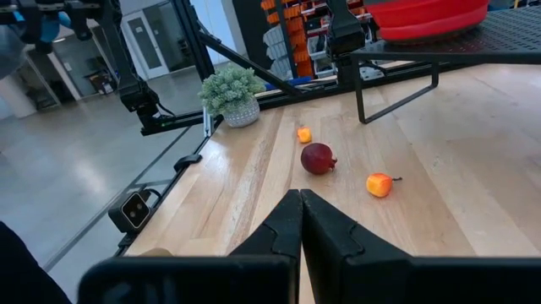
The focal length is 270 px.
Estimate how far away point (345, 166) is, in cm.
42.0
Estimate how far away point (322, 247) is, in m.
0.072
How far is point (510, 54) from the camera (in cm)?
27.5
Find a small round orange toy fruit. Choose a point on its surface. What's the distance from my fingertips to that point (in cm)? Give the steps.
Where the fingertips would meet: at (297, 200), depth: about 10.9 cm
Small round orange toy fruit: at (380, 181), depth: about 33.4 cm
Ahead = object depth - fingertip depth = 33.4 - 10.9 = 22.5 cm
Right of the fingertips: about 12.4 cm
Down from the fingertips: about 1.5 cm
Total distance = sqrt(ahead^2 + right^2 + down^2) = sqrt(22.5^2 + 12.4^2 + 1.5^2) = 25.7 cm
